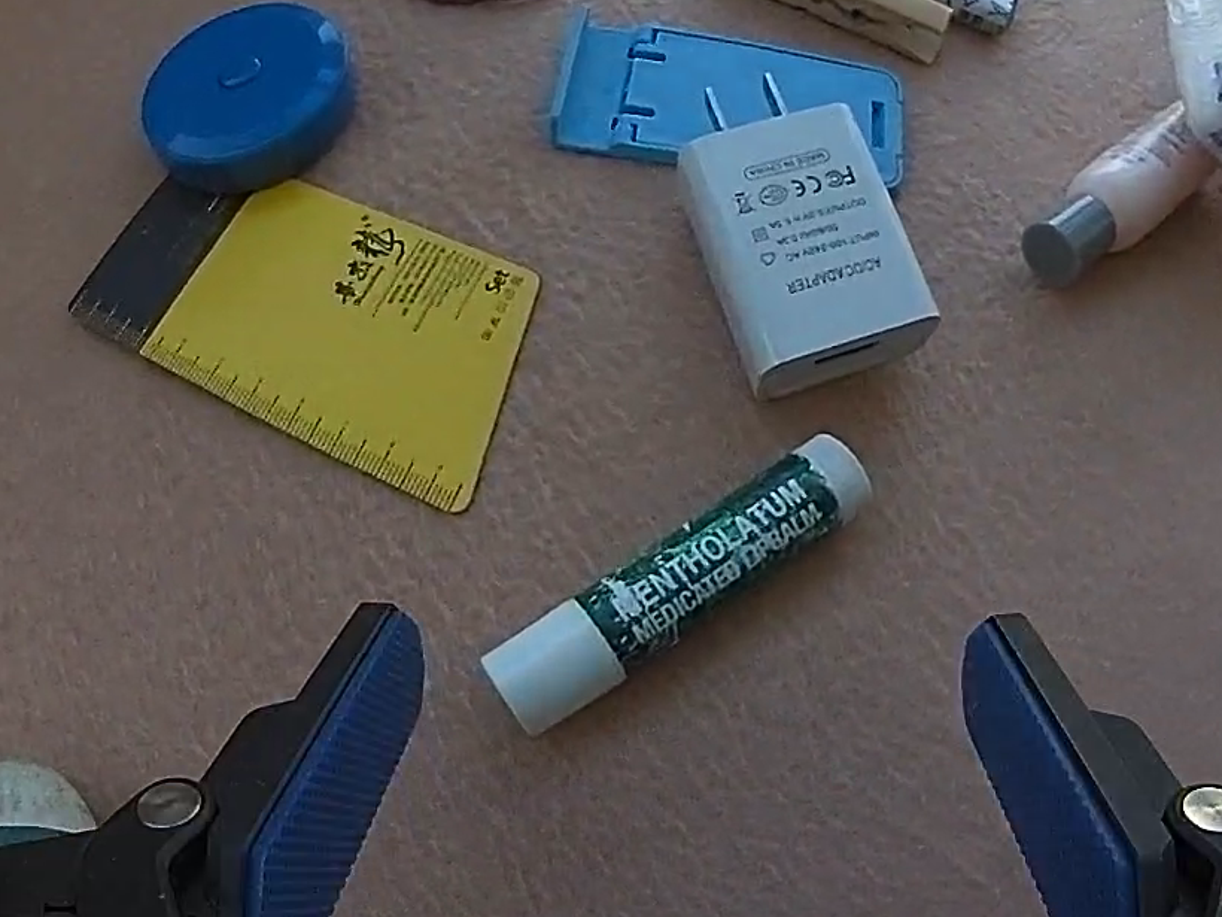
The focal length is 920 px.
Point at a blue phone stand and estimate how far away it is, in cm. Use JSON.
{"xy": [672, 87], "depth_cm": 19.7}
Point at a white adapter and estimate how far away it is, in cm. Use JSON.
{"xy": [805, 269], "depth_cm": 15.9}
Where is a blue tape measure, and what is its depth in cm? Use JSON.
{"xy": [248, 91], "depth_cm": 17.5}
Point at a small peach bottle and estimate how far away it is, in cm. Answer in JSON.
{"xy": [1119, 191], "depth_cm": 18.4}
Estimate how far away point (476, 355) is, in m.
0.169
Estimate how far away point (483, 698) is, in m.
0.144
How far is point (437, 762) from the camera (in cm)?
13.8
